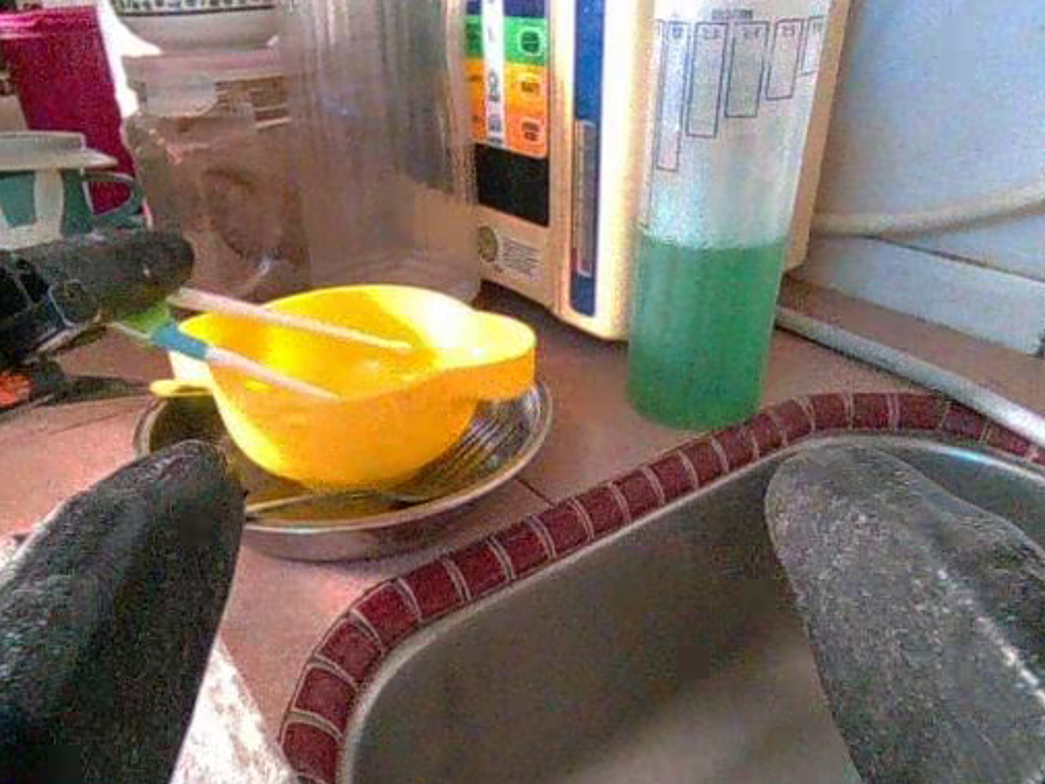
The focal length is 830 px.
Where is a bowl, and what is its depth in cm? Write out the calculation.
Position in the image: (406, 406)
Edges: (221, 416), (535, 347)
Size in pixels = √((535 - 221)² + (416 - 347)²) = 321 px
Actual size ≈ 11.6 cm
Depth = focal length · actual size / size in pixels = 830 · 11.6 / 321 = 30.0 cm
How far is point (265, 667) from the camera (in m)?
0.25
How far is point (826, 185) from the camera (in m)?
0.46
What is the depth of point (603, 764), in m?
0.37
